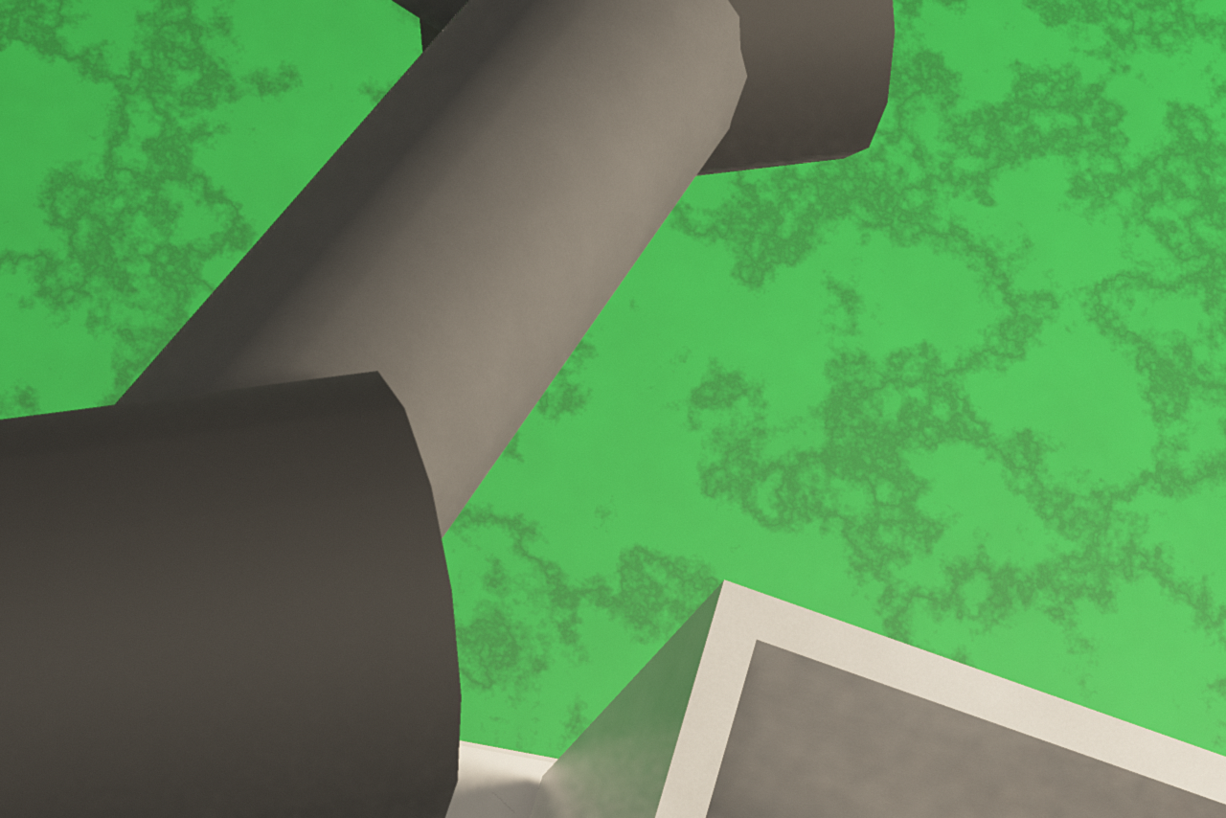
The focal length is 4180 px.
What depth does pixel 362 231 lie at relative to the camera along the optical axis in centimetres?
82.0

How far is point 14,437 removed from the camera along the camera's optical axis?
2.402ft

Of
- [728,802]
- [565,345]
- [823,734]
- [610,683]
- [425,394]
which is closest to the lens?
[425,394]

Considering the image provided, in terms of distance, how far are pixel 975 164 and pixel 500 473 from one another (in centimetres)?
33.1

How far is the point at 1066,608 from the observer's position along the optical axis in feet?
7.340

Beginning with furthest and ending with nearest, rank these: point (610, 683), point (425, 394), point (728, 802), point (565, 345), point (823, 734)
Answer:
point (610, 683) → point (728, 802) → point (823, 734) → point (565, 345) → point (425, 394)

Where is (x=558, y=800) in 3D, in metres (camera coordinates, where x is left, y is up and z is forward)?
(0.016, -0.113, 1.210)

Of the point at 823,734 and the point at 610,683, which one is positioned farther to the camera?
the point at 610,683

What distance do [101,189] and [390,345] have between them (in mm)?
1415

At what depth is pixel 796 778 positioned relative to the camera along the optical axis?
3.783ft

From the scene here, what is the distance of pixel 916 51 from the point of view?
2.321 m

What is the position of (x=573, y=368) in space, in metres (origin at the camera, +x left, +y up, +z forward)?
(0.021, 0.022, 2.216)

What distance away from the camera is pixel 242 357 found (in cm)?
77.6

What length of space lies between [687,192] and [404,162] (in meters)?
1.420

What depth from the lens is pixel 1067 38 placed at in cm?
234.5

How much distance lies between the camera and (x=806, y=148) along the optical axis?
38.79 inches

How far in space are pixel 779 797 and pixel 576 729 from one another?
3.229 feet

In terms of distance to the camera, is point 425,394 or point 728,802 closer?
point 425,394

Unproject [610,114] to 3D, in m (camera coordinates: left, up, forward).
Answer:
(0.001, 0.063, 0.890)

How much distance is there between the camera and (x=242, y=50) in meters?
2.229

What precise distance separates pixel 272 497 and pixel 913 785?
0.438 m

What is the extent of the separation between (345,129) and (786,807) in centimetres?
109.7
